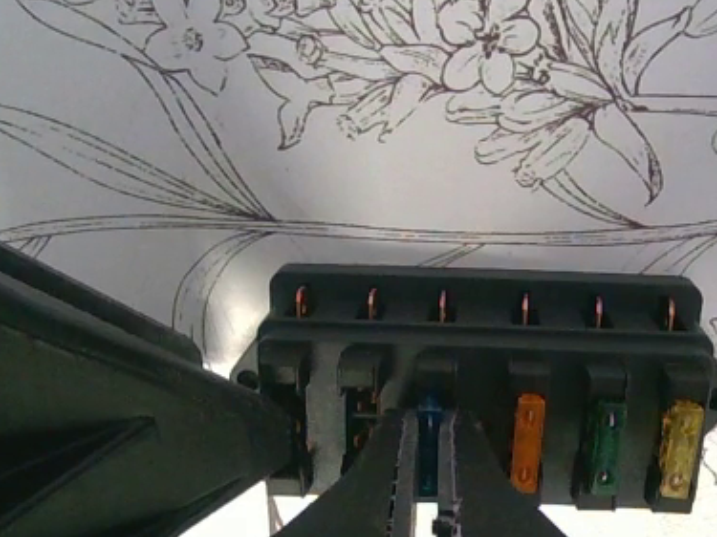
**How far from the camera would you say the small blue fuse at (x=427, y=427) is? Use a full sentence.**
From where the picture was taken, the small blue fuse at (x=427, y=427) is about 13.2 cm away.

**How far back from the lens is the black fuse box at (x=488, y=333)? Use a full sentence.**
The distance from the camera to the black fuse box at (x=488, y=333) is 15.2 cm.

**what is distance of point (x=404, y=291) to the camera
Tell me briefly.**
Point (x=404, y=291) sits 16.3 cm from the camera.

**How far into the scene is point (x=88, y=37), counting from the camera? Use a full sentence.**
Relative to the camera, point (x=88, y=37) sits at a depth of 17.0 cm.

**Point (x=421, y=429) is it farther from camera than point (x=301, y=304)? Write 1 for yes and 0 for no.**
0

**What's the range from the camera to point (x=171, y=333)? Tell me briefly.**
The range from the camera to point (x=171, y=333) is 16.8 cm.

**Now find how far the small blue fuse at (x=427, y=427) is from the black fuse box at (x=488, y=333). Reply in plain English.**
Straight-line distance, the black fuse box at (x=488, y=333) to the small blue fuse at (x=427, y=427): 2.9 cm.

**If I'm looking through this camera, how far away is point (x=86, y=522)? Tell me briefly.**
Along the camera's viewing axis, point (x=86, y=522) is 11.9 cm out.

